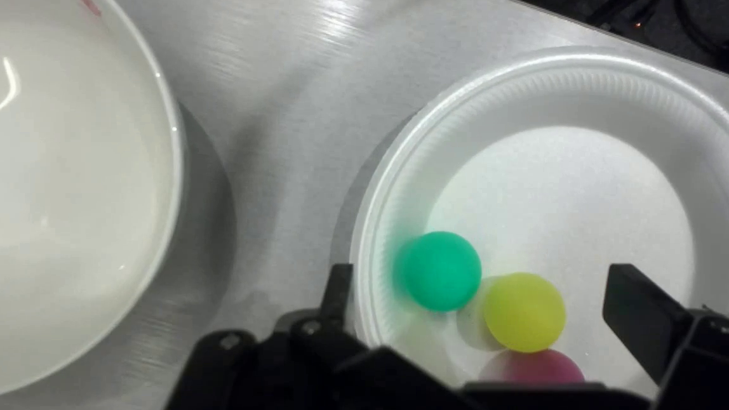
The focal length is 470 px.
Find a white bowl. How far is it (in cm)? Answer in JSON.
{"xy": [82, 127], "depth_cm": 23.4}
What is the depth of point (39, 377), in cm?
17.5
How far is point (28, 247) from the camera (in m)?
0.233
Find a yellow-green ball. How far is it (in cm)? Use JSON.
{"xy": [525, 309], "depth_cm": 23.4}
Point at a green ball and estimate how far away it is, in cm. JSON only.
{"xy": [437, 268], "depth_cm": 23.2}
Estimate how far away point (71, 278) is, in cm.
23.0
